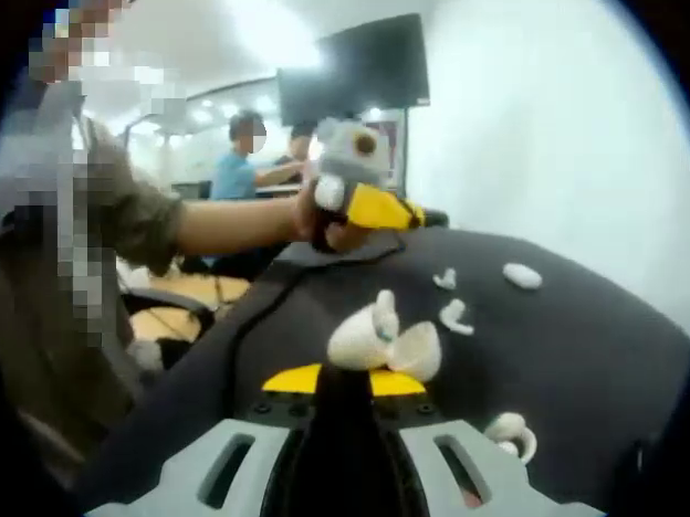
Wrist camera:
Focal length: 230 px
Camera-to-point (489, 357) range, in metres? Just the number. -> 0.126
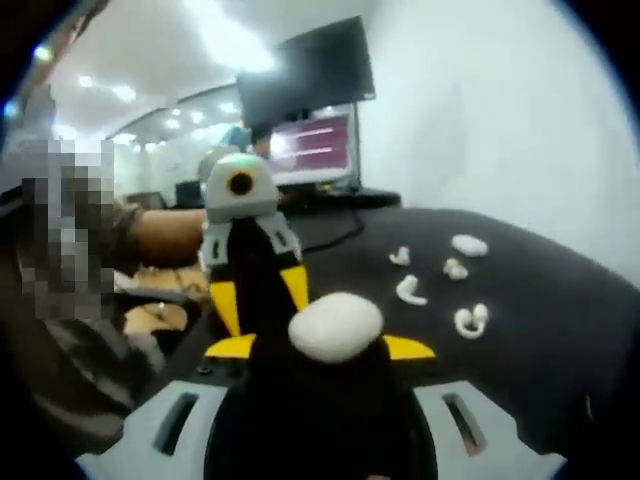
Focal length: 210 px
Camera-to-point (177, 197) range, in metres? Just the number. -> 2.005
